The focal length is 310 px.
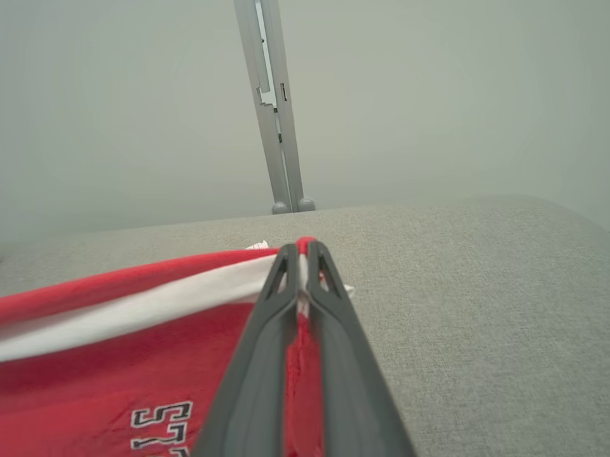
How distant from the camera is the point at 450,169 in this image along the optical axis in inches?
28.37

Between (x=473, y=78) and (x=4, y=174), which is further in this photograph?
(x=4, y=174)

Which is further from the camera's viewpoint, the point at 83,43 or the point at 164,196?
the point at 164,196

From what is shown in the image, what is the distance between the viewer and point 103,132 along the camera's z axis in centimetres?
67.9

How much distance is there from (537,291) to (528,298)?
0.016 meters

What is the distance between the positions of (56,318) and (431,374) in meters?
0.227

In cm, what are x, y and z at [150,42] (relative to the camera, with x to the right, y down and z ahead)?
(-30.0, -36.2, 58.6)

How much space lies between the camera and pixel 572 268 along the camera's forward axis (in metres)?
0.305

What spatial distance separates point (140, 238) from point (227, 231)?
0.131m

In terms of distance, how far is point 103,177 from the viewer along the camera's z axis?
0.738 meters

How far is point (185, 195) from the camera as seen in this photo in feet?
2.496

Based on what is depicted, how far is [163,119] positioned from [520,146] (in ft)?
2.546

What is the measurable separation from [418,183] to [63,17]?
0.808 m

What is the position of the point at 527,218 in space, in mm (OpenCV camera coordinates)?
(272, -12, 388)

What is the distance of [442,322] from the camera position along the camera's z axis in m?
0.261

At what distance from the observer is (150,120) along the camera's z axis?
66.6 cm

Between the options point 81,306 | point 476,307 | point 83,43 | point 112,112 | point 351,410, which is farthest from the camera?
point 112,112

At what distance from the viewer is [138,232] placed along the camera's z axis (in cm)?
46.1

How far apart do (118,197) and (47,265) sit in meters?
0.408

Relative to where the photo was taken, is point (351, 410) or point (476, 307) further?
point (476, 307)

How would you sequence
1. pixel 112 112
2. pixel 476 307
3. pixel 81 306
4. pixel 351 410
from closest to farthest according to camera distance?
pixel 351 410 → pixel 81 306 → pixel 476 307 → pixel 112 112

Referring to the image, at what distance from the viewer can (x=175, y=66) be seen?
609 millimetres

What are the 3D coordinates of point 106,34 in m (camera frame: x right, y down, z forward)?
(-0.385, -0.378, 0.578)
